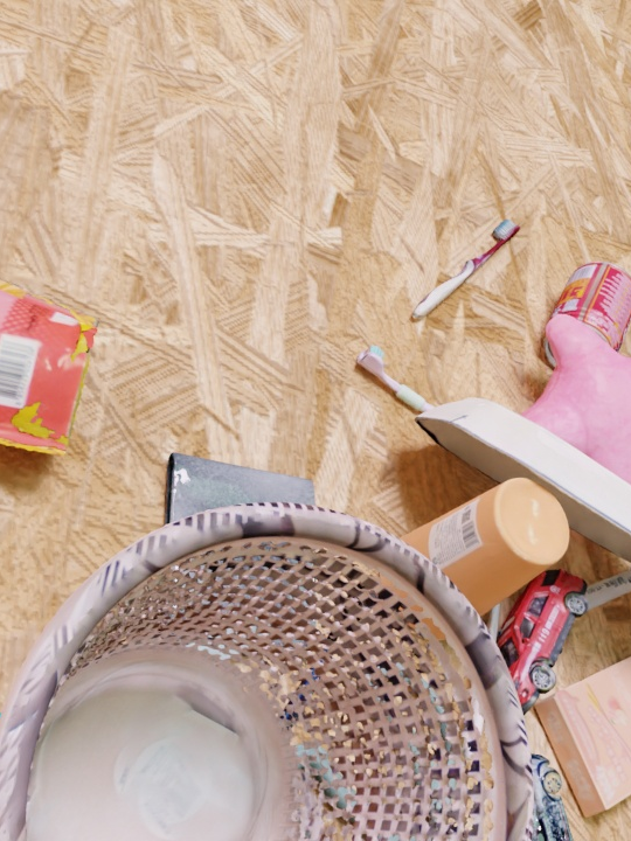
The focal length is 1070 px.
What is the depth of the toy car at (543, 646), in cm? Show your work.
Edges: (578, 577), (522, 708)
Real span ≈ 9.8 cm
Span in pixels = √((578 − 522)² + (708 − 577)²) = 142 px
Distance from the camera = focal length × real span / span in pixels = 1070 × 9.8 / 142 = 73.8 cm
